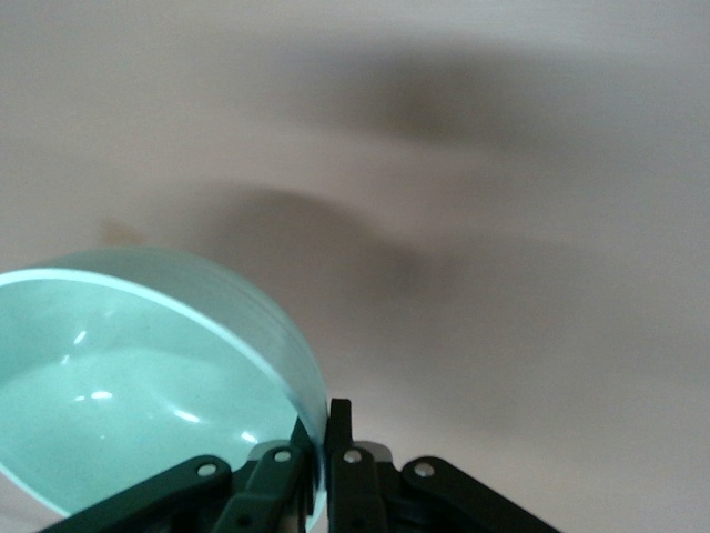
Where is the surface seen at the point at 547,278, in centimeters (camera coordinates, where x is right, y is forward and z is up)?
(9.9, 22.4, -0.5)

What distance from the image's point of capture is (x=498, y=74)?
0.185 metres

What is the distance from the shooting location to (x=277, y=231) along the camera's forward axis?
0.242m

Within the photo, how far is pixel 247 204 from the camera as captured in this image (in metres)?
0.237

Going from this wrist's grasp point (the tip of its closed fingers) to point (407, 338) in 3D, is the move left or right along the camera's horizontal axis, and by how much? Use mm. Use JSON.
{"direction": "right", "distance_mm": 41}

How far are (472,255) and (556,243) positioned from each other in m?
0.042

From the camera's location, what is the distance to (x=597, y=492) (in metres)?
0.292

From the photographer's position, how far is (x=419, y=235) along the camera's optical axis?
8.92 inches

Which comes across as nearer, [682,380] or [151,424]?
[151,424]

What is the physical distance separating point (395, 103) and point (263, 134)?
6.8 centimetres

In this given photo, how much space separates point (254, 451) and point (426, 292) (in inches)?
5.53

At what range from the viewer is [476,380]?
0.870 ft

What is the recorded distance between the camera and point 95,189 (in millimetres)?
252

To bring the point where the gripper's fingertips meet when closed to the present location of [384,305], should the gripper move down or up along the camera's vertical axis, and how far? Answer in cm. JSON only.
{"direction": "up", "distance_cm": 3.8}

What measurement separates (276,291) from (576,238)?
0.168m

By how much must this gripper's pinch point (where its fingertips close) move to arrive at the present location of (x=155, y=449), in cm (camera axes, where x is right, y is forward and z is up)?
(-7.5, 1.6, -1.7)

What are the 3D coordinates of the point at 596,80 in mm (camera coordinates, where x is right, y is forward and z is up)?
(100, 178, 79)

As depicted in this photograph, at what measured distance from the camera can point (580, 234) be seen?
210 mm

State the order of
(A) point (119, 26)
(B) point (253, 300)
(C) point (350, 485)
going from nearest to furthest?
(C) point (350, 485)
(B) point (253, 300)
(A) point (119, 26)

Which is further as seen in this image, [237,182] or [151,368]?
[237,182]

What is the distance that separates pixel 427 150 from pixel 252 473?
157 millimetres

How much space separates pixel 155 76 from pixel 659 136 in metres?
0.236

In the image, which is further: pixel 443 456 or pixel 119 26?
pixel 443 456

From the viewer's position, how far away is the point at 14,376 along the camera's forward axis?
15.0 centimetres

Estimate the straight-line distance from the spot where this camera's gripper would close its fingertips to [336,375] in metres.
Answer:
0.123

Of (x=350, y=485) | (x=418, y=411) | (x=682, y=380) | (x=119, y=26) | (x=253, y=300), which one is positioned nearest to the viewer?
(x=350, y=485)

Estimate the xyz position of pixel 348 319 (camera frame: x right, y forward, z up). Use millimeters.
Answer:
(-5, 262, -31)
